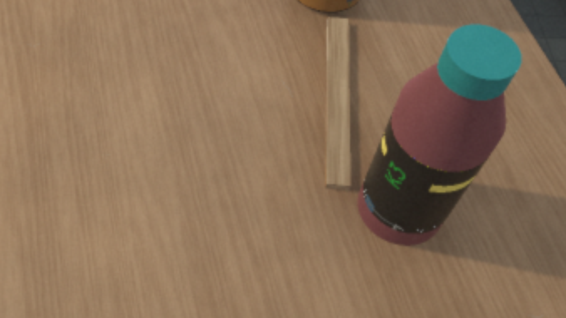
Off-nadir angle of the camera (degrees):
34
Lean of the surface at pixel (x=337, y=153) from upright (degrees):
90
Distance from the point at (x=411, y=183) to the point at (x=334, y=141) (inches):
3
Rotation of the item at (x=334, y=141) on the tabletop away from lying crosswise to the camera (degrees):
87
